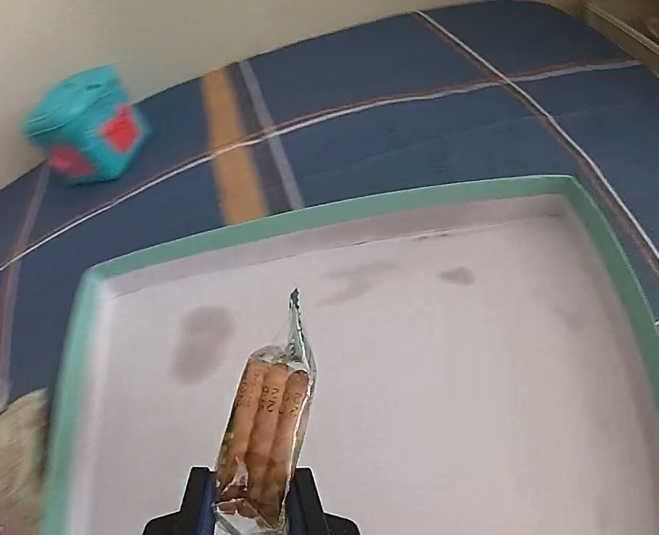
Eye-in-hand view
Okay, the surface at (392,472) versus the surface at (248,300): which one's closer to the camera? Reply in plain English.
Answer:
It's the surface at (392,472).
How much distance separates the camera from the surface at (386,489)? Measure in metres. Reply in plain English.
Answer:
0.170 meters, roughly.
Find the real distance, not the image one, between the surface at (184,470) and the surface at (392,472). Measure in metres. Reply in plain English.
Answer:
0.099 meters or so.
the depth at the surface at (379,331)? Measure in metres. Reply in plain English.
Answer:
Its depth is about 0.216 meters.
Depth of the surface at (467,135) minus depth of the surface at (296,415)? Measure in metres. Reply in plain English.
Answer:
0.183 meters behind.
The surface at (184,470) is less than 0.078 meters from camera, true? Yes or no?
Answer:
no
